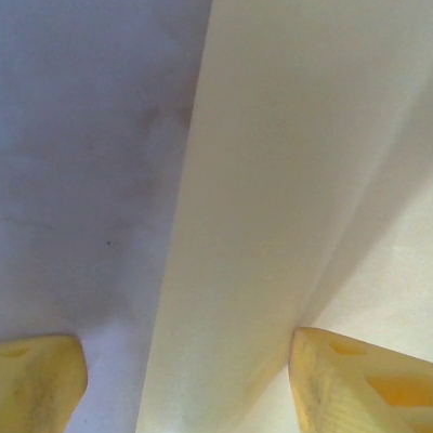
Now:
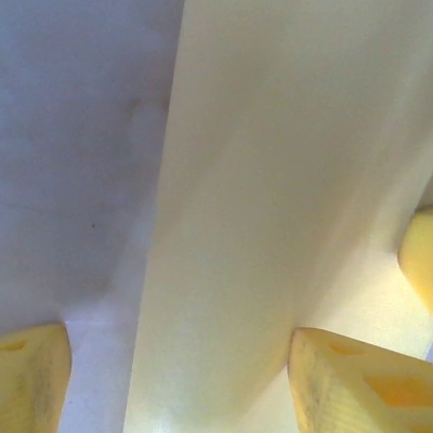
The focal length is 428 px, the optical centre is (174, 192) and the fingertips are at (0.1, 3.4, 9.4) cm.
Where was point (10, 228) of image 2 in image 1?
[20, 247]
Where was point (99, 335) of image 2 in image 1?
[114, 352]
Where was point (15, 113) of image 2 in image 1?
[25, 127]
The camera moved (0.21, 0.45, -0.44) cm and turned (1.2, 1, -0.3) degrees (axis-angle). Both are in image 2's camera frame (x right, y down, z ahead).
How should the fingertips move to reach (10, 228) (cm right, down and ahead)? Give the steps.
Same point in image 1: (20, 247)
Lens distortion: small
Corrected for the turn = (20, 247) rotated by (-1.2, -1, 0.3) degrees = (11, 256)
Parallax in y = 256 - 228 = 28 px
Pixels from centre = 256 - 192 = 64 px
Depth = (focal length * move down - pixels from centre * move ahead) / parallax = (428 * 0.45 - 64 * (-0.44)) / 28 = (192.6 - (-28.16)) / 28 = 220.76 / 28 = 7.9 cm
Right of the camera = (x - centre x) * depth / focal length = (10 - 174) * 7.9 / 428 = -3.0 cm
Down from the camera = (y - centre y) * depth / focal length = (228 - 192) * 7.9 / 428 = 0.7 cm
Offset = (right, down, depth) - fingertips = (-3.0, 0.7, 7.9) - (0.1, 3.4, 9.4) = (-3.1, -2.7, -1.5) cm
If I closed now, would that point be between the fingertips? no
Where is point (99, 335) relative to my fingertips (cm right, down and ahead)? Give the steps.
Same point in image 1: (114, 352)
Lens distortion: small
Corrected for the turn = (114, 352) rotated by (-1.2, -1, 0.3) degrees = (105, 362)
Parallax in y = 362 - 335 = 27 px
Pixels from centre = 362 - 192 = 170 px
Depth = (focal length * move down - pixels from centre * move ahead) / parallax = (428 * 0.45 - 170 * (-0.44)) / 27 = (192.6 - (-74.8)) / 27 = 267.4 / 27 = 9.9 cm
Right of the camera = (x - centre x) * depth / focal length = (99 - 174) * 9.9 / 428 = -1.7 cm
Down from the camera = (y - centre y) * depth / focal length = (335 - 192) * 9.9 / 428 = 3.3 cm
Offset = (right, down, depth) - fingertips = (-1.7, 3.3, 9.9) - (0.1, 3.4, 9.4) = (-1.8, -0.1, 0.5) cm
If I closed now, would that point be between the fingertips? maybe
